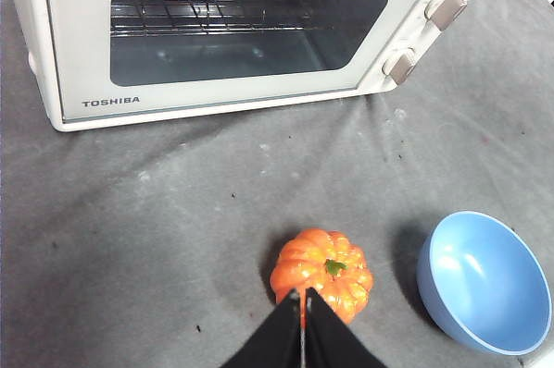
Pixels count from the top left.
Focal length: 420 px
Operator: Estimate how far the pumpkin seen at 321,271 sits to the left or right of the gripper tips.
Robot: Right 1.4 centimetres.
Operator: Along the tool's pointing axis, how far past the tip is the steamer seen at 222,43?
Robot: Approx. 36.9 centimetres.
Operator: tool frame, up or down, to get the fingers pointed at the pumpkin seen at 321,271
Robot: Down.
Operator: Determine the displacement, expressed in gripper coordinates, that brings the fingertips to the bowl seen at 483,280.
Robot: Right 18.9 centimetres / down 16.5 centimetres / forward 28.3 centimetres.
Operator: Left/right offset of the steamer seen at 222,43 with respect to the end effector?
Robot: Left 8.6 centimetres.
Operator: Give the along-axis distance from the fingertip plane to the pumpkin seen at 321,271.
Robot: Approx. 18.7 centimetres.
